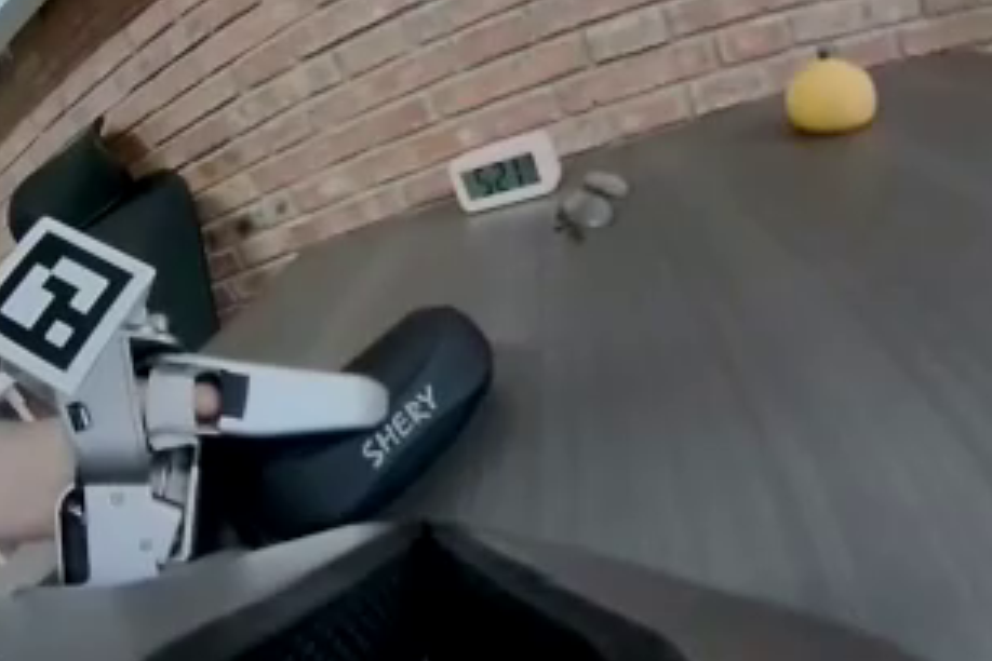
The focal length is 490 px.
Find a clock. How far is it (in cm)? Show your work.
Position in the image: (507, 173)
Edge pixels: (456, 187), (556, 158)
Size in the image = sqrt((556 - 456)**2 + (187 - 158)**2) = 104 px
Physical size ~ 13.7 cm
Distance from the camera = focal length * physical size / size in the image = 490 * 13.7 / 104 = 64.5 cm
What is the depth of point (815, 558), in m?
0.135
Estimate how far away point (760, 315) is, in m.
0.261
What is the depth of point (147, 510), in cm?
17.4
